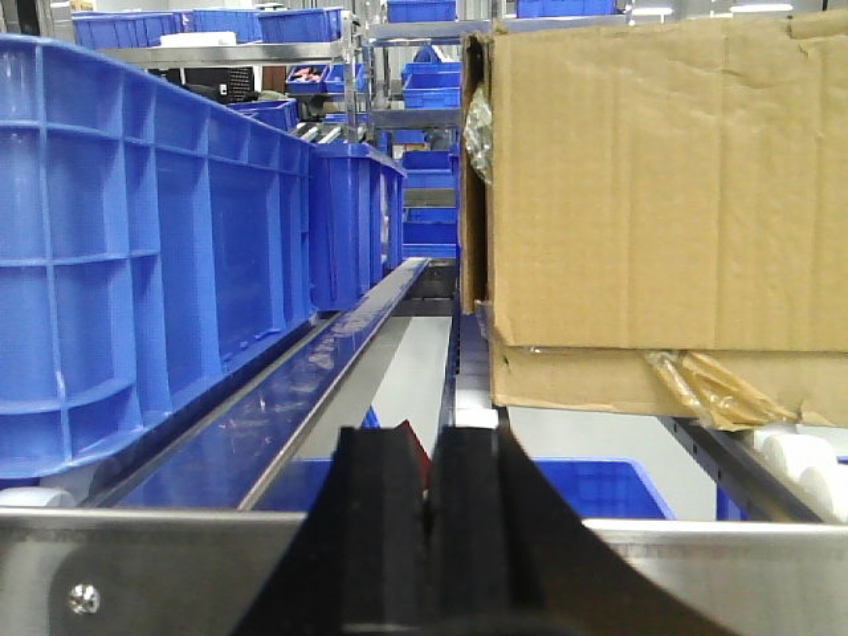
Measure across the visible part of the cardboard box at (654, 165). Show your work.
Physical size ≈ 19.0 cm
Edge pixels: (654, 25), (654, 412)
Size in the image = 412 − 25 = 387 px
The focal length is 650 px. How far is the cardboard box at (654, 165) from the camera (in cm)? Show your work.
Distance = focal length × physical size / size in the image = 650 × 19.0 / 387 = 31.9 cm
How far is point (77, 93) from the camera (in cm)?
24.5
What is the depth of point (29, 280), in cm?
24.4
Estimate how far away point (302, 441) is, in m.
0.258
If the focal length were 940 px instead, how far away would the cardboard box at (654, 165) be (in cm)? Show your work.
Distance = focal length × physical size / size in the image = 940 × 19.0 / 387 = 46.1 cm
